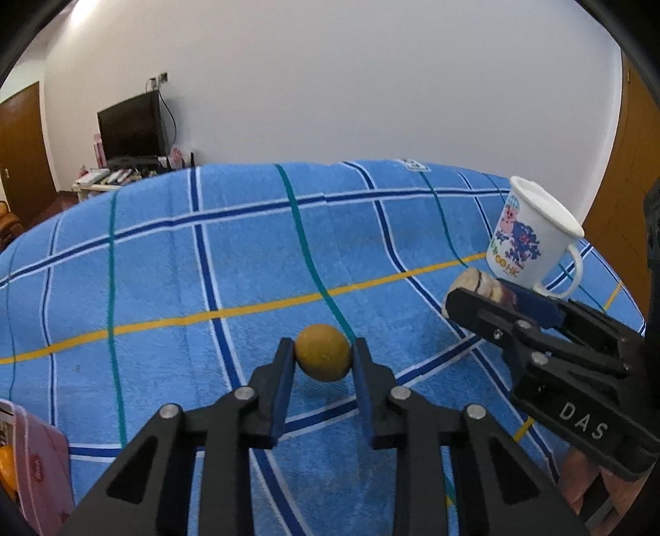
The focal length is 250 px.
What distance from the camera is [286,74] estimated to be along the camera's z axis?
83.5 centimetres

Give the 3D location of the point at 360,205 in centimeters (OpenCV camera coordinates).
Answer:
(3.2, -6.6, 20.8)

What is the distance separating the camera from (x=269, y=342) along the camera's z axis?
0.147m

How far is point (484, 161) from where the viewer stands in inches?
33.20

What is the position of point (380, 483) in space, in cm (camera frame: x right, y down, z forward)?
(2.8, 9.8, 9.2)

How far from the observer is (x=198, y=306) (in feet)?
0.490

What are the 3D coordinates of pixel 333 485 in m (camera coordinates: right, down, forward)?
(0.005, 0.097, 0.092)

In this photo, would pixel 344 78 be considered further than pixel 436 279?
Yes

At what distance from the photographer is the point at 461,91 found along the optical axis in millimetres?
683

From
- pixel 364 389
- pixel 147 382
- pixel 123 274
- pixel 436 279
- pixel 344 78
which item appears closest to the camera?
pixel 364 389

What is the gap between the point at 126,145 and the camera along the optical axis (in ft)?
3.664

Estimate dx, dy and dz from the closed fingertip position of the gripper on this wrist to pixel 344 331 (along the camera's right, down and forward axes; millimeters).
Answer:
(14, -3, 30)

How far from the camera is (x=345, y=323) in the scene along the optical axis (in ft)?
0.542

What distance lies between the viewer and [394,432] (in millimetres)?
64

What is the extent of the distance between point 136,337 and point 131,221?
0.094 metres

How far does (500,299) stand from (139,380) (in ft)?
0.696

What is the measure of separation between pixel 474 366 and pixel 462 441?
0.337ft

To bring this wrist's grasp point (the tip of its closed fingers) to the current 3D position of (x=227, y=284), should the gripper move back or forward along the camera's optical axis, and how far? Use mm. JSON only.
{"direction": "forward", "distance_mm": 32}

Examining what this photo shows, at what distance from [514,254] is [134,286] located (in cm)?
32.2

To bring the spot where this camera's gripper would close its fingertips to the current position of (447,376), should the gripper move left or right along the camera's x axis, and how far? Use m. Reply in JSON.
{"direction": "right", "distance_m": 0.078}

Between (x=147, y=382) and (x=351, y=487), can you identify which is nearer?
(x=351, y=487)

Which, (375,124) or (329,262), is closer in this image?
(329,262)

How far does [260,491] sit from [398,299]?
0.514 ft

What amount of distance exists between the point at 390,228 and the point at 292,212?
0.290ft

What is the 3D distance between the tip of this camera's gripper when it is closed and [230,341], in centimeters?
5.6

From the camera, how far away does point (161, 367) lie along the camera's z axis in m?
0.120

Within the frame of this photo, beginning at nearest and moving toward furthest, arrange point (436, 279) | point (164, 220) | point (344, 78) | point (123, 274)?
point (123, 274) < point (164, 220) < point (436, 279) < point (344, 78)
